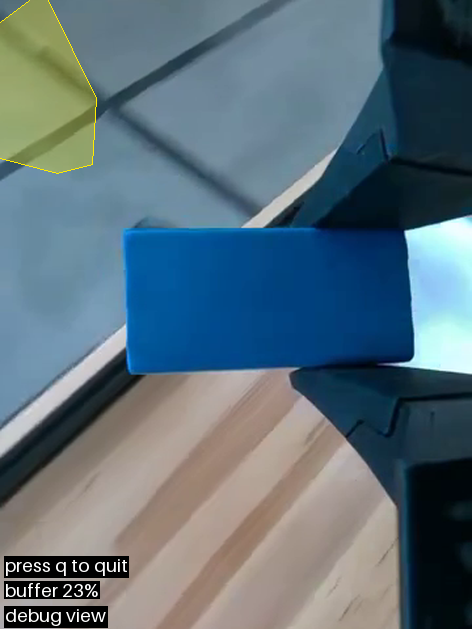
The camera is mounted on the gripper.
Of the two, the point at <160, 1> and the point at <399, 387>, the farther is the point at <160, 1>.
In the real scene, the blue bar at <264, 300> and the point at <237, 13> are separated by 267.4 cm, point to point.
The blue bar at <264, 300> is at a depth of 8.6 cm.
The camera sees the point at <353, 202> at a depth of 7.7 cm.
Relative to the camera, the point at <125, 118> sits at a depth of 185.2 cm.
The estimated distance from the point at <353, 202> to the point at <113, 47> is 246.4 cm.
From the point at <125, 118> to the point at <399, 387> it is 202.9 cm.
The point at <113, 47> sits 211.2 cm from the camera.
